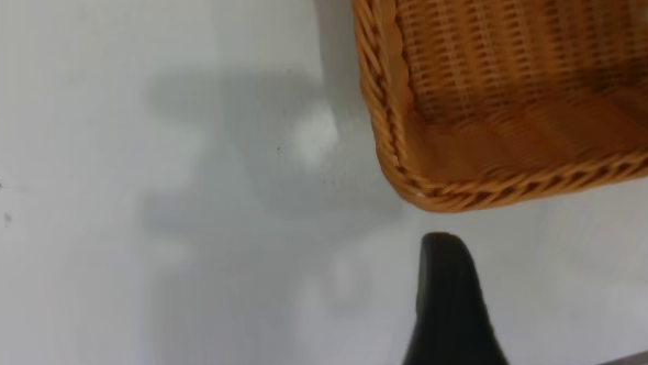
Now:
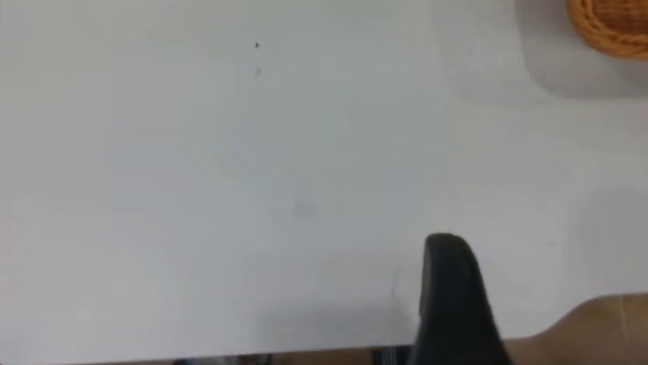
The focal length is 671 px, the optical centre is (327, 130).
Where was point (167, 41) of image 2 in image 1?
out of view
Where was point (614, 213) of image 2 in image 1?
hidden
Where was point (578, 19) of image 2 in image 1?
[391, 173]
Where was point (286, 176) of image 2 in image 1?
[72, 345]
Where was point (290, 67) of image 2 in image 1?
[51, 205]
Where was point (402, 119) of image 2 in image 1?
[207, 249]
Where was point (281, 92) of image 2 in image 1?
[45, 240]
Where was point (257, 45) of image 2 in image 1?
[0, 186]
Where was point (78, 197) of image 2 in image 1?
out of view
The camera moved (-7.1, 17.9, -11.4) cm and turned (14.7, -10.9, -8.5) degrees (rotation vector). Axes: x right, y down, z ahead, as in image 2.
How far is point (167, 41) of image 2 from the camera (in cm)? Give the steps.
Same point in image 1: out of view, so can't triangulate
Depth ≈ 53.2 cm
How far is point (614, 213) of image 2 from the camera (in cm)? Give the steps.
Same point in image 1: hidden, so can't triangulate
Depth ≈ 47.6 cm
